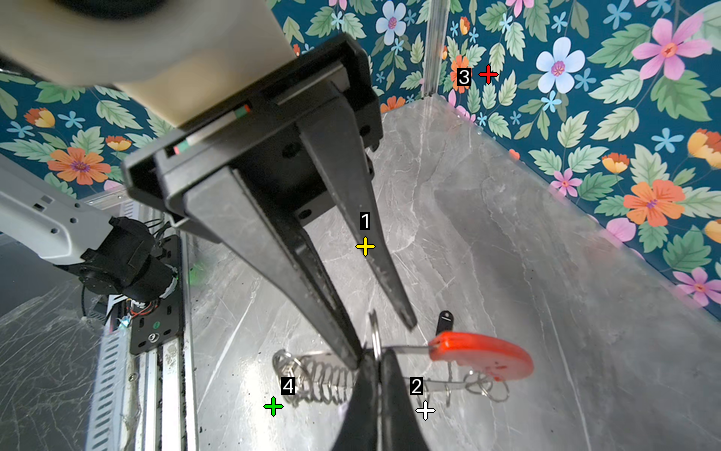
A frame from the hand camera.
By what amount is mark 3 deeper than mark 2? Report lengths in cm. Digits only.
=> 28.1
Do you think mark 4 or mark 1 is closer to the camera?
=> mark 1
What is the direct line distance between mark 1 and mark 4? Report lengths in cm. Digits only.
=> 36.6
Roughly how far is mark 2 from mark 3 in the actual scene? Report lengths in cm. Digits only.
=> 65.9
